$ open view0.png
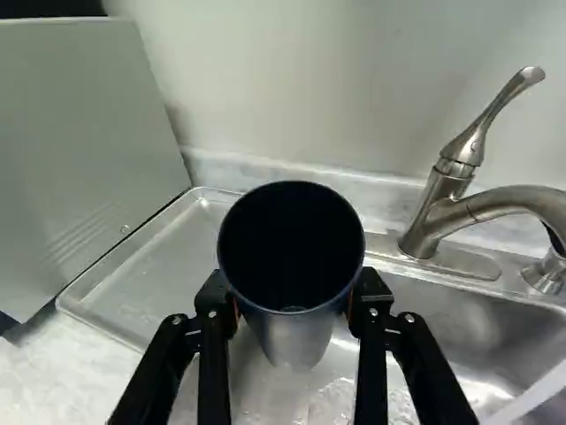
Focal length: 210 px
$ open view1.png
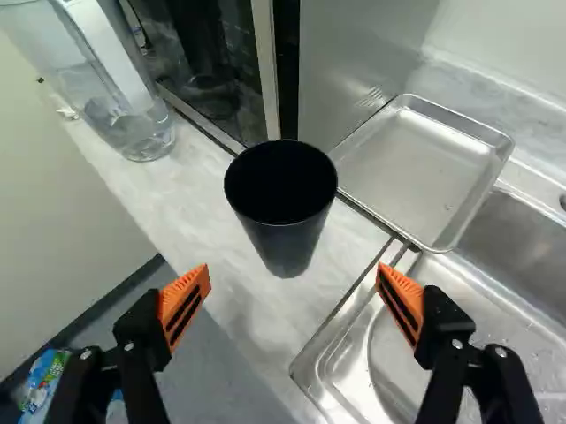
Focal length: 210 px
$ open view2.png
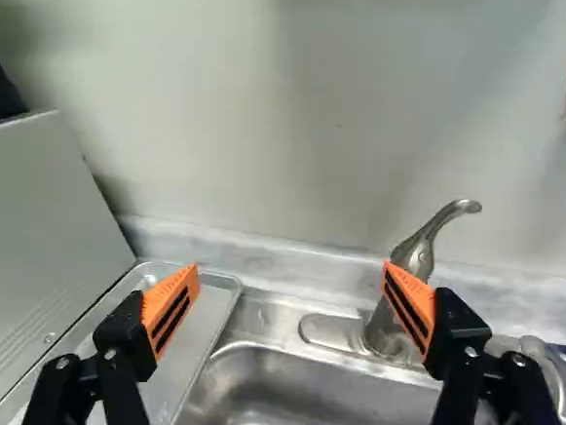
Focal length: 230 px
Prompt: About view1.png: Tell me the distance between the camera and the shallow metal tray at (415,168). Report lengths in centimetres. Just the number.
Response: 38.5

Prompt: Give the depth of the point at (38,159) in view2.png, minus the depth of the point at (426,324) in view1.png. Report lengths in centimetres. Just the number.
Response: 19.0

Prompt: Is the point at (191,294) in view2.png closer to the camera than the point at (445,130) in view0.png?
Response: Yes

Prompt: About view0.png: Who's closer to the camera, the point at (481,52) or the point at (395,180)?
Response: point at (481,52)

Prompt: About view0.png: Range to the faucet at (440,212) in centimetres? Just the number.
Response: 27.8

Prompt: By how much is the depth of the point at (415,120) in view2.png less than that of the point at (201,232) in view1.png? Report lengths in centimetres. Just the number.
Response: 4.8

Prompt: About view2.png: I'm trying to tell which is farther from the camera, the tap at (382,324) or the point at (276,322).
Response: point at (276,322)

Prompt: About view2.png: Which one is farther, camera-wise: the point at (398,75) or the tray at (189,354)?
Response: tray at (189,354)

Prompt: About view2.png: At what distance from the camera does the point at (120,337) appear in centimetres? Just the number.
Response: 10.3

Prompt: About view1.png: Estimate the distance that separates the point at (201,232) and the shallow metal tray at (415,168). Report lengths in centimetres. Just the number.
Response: 38.9

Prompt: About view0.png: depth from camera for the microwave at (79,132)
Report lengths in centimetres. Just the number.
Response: 27.3

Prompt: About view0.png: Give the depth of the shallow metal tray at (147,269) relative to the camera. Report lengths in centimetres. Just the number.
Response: 35.0

